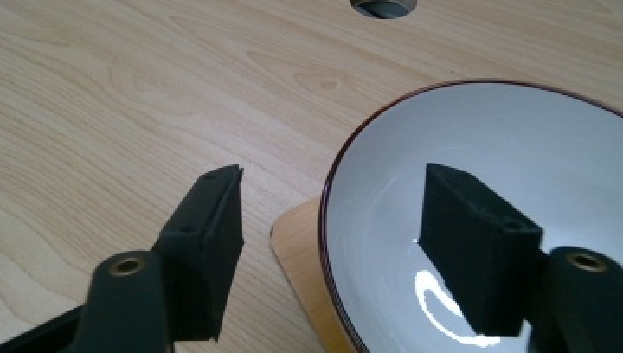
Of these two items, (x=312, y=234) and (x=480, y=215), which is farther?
(x=312, y=234)

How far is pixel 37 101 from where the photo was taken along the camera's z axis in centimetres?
22.8

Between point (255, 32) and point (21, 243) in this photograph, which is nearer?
point (21, 243)

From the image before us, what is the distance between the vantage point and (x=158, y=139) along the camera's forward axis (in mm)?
210

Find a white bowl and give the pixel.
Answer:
(544, 186)

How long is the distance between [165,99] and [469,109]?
0.174m

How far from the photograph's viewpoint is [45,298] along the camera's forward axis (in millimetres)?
163

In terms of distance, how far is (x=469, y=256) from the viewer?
0.262ft

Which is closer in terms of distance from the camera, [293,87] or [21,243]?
[21,243]

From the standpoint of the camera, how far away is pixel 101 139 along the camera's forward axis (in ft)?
0.691

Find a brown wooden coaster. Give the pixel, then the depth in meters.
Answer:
(305, 262), 0.167 meters

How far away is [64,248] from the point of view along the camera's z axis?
17.5cm

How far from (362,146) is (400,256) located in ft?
0.193

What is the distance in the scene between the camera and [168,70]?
24.0 cm

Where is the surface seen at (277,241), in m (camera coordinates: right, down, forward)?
(-0.015, 0.030, 0.172)

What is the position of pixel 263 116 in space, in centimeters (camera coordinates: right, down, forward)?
(-2.8, -3.5, 21.7)

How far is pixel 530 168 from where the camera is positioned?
0.461 ft

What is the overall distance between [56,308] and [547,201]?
0.676ft

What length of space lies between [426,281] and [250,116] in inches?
5.06
